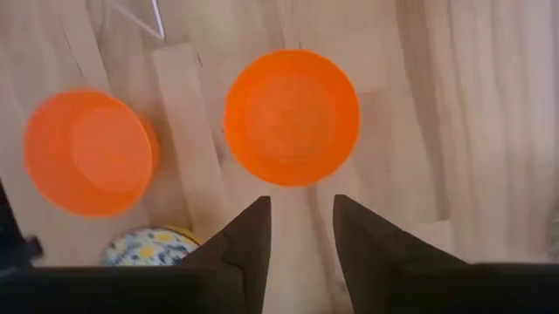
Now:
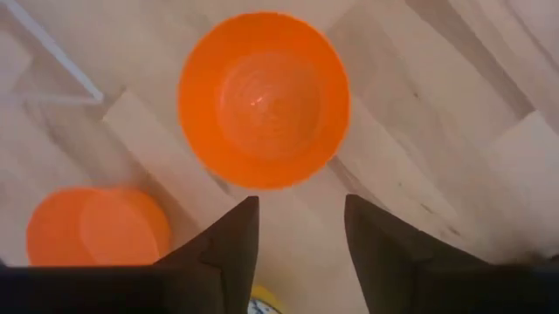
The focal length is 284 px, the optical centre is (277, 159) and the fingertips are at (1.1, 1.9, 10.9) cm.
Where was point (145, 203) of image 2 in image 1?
[153, 135]
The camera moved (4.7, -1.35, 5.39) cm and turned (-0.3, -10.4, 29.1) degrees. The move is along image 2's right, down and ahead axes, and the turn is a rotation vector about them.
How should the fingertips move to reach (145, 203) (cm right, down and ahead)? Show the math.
Match in image 1: (153, 135)
Lens distortion: small
Corrected for the turn = (153, 135) rotated by (0.3, 10.4, -29.1) degrees = (212, 182)
Shift in x = 212 - 145 = 67 px
Pixels from centre = 212 - 277 = -65 px
Depth = (focal length * move right - pixels from centre * move ahead) / shift = (284 * 4.7 - (-65) * 5.39) / 67 = (1334.8 - (-350.35)) / 67 = 1685.15 / 67 = 25.2 cm
Right of the camera = (x - centre x) * depth / focal length = (145 - 277) * 25.2 / 284 = -11.7 cm
Down from the camera = (y - centre y) * depth / focal length = (203 - 159) * 25.2 / 284 = 3.9 cm
From the fingertips = (right, down, depth) - fingertips = (-11.7, 3.9, 25.2) - (1.1, 1.9, 10.9) = (-12.8, 2.0, 14.3) cm
Between the fingers? no
